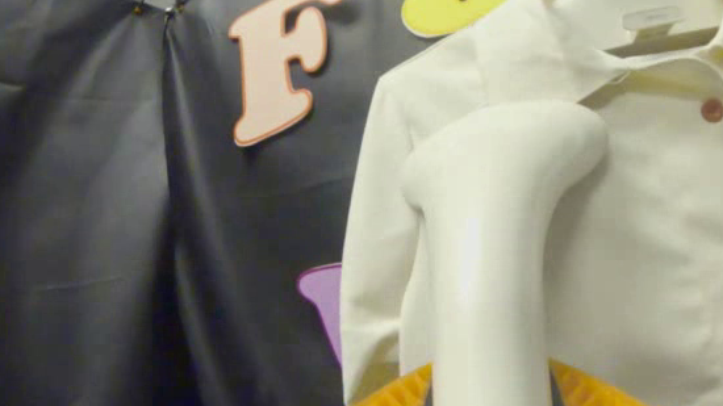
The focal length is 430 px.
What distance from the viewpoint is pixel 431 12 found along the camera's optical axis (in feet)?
1.985

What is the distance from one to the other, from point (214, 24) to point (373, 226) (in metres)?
0.778

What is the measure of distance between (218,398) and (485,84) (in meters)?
0.661

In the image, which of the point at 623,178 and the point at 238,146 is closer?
the point at 623,178

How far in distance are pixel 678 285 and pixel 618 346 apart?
0.047m

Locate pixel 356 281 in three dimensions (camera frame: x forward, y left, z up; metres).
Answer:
(0.237, 0.004, -0.050)

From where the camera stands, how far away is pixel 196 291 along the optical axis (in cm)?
67.0

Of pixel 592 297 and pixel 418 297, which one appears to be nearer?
pixel 592 297

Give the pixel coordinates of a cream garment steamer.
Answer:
(490, 283)

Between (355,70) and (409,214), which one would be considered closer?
(409,214)

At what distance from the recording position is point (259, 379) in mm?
646

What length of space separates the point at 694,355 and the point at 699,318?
2.2cm

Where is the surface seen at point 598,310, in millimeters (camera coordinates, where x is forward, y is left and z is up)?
(180, -111, -63)

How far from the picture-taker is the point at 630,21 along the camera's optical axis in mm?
205

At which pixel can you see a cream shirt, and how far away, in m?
(698, 220), 0.167 m

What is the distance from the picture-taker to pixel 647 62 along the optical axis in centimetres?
18.1

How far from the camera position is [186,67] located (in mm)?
805

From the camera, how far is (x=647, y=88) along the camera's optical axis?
0.188 metres

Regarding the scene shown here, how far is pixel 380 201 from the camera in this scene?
24.9 cm
